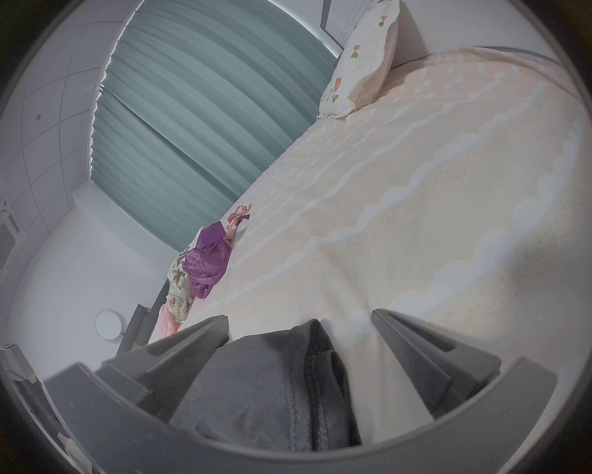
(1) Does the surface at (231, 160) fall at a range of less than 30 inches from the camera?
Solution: Nope.
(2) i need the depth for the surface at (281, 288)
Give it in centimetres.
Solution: About 15.1 centimetres.
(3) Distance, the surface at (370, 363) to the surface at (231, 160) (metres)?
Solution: About 1.671 metres.
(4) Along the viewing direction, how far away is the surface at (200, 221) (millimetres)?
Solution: About 1907 millimetres.
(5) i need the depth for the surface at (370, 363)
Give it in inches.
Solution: About 2.4 inches.
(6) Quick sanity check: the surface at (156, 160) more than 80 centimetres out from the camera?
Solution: Yep.
